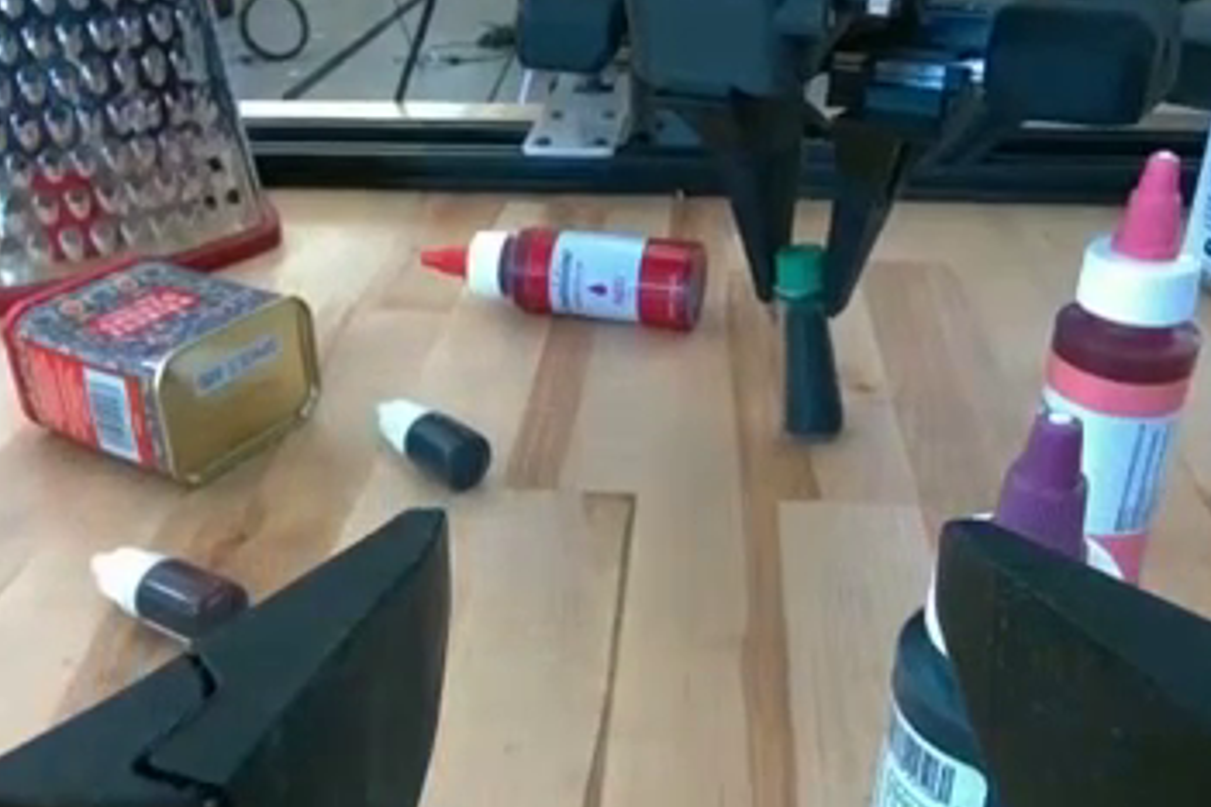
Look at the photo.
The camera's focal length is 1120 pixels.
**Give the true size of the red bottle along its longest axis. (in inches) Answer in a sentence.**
In the real world, the longest dimension of the red bottle is about 4.9 inches.

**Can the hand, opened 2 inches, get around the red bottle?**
yes

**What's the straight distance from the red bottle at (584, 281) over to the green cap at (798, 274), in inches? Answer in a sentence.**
The distance separating the red bottle and the green cap is roughly 4.5 inches.

